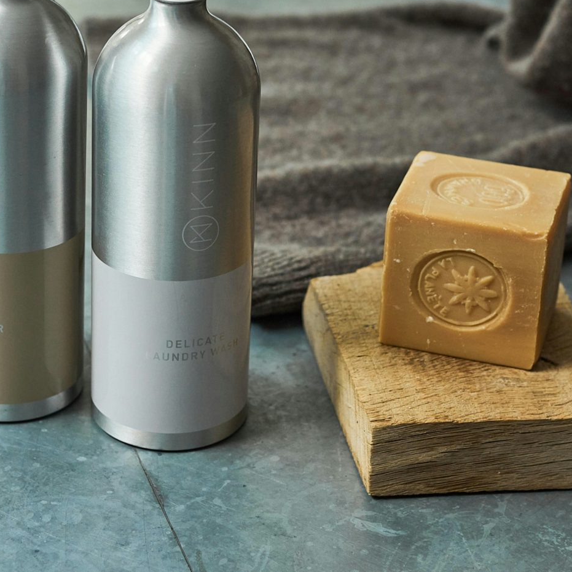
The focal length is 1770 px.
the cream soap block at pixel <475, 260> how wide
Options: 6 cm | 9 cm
9 cm
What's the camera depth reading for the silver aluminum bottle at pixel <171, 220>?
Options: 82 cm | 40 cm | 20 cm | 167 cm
82 cm
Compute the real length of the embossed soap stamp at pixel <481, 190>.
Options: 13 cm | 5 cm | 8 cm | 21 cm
5 cm
